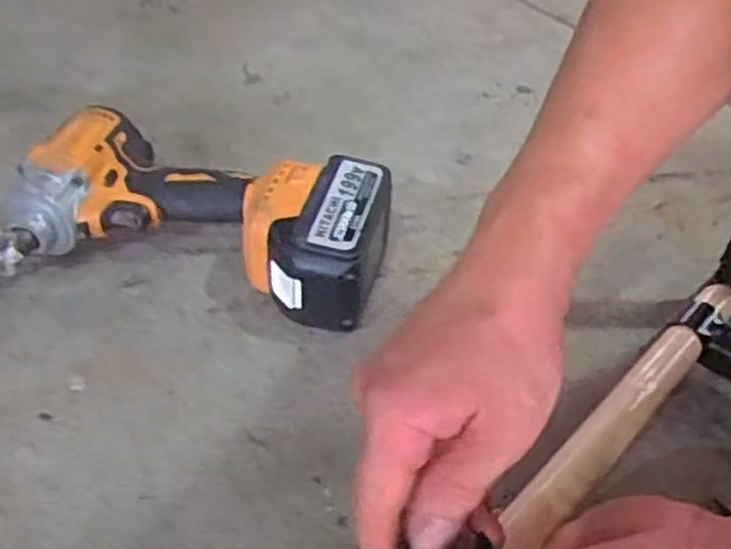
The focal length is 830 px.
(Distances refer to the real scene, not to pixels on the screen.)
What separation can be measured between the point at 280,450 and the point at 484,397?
0.20m

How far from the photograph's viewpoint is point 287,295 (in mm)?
553

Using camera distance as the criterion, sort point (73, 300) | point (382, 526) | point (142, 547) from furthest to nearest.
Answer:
point (73, 300), point (142, 547), point (382, 526)

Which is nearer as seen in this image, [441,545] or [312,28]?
[441,545]

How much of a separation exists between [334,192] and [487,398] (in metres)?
0.26

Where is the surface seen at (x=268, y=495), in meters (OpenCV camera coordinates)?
(-0.055, 0.126, 0.474)

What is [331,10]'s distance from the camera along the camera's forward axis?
0.96 m

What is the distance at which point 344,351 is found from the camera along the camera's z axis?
1.844 feet

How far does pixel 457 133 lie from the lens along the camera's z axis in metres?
0.77

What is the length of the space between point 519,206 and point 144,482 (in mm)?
274

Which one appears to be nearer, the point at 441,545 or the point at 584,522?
the point at 441,545

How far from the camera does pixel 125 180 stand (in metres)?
0.61

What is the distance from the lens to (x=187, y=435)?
504mm

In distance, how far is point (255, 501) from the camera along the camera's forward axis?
471 millimetres

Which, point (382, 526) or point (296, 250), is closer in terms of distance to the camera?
point (382, 526)

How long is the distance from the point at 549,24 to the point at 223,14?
36.9cm

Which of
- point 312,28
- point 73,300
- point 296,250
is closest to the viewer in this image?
point 296,250

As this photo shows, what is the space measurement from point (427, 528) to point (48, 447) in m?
0.26

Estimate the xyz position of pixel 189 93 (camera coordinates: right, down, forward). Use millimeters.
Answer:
(-166, -172, 794)

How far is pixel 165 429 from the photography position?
50.6 cm

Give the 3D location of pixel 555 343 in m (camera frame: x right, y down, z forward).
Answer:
(0.078, 0.028, 0.337)

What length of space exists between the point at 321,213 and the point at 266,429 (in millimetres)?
143

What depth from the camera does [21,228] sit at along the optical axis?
22.73 inches
